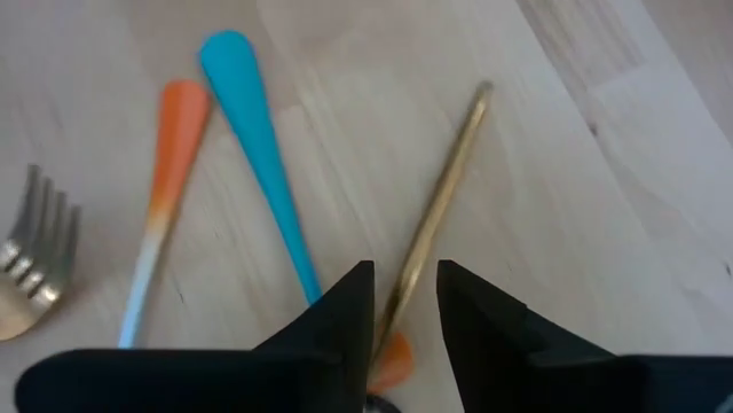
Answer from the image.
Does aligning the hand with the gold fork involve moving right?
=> no
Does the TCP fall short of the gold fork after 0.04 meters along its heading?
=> no
